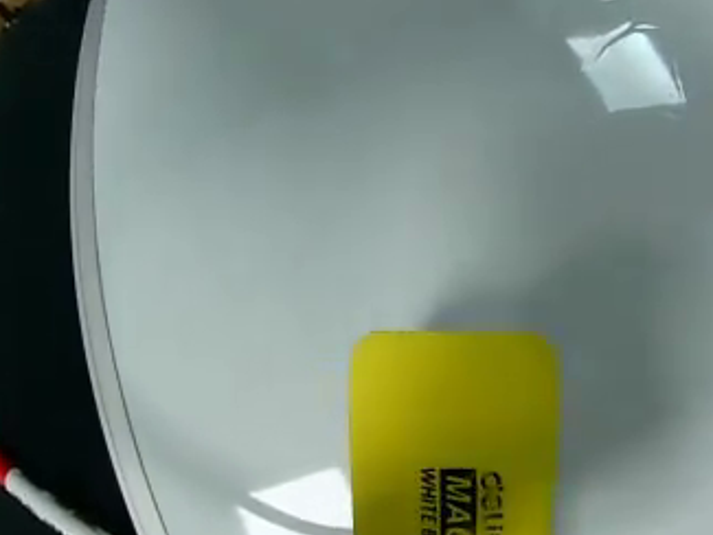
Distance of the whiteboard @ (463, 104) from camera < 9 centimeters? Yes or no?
no
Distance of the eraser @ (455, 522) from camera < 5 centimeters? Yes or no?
no
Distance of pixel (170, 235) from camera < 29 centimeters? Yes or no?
yes
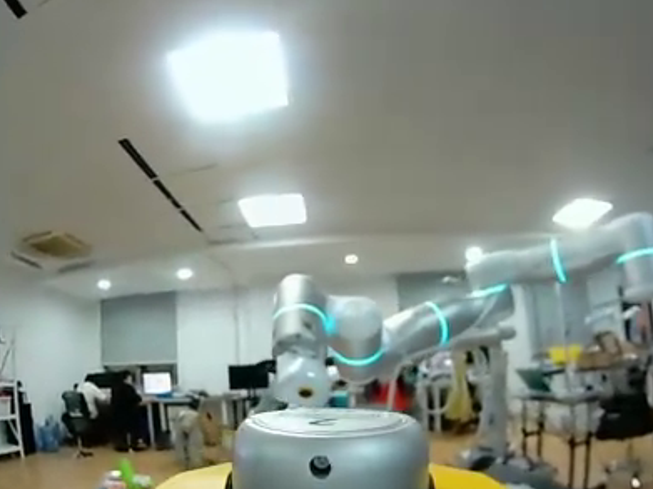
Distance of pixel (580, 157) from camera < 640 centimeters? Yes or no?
yes
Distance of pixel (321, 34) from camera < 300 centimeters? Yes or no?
yes
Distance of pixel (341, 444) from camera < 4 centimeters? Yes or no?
no
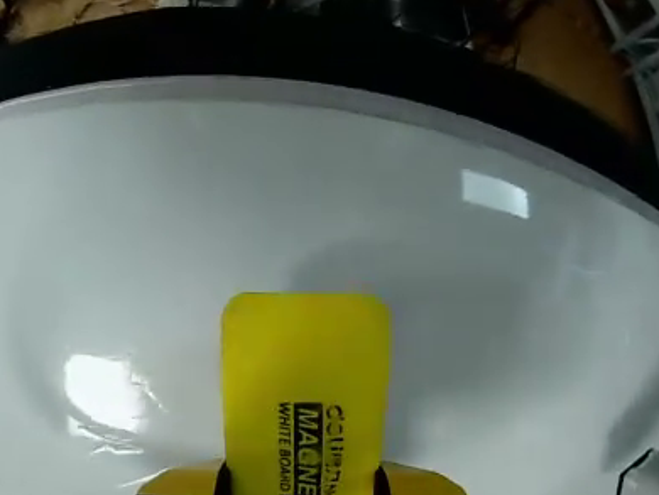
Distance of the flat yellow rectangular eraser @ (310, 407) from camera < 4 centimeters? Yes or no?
no
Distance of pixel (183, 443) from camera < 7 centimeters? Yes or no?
no
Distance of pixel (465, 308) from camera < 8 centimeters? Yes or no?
no
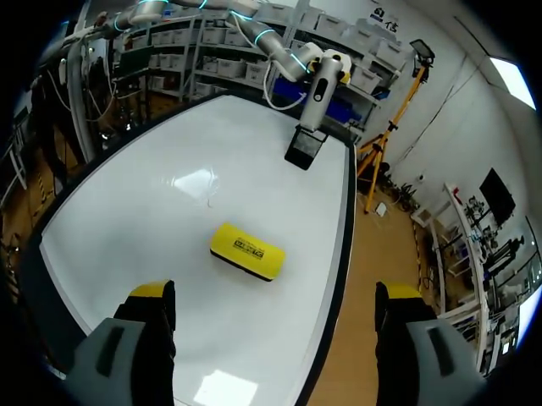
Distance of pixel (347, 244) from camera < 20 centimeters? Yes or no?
no
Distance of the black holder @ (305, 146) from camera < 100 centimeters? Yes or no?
yes
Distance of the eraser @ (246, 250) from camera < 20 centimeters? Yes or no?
no
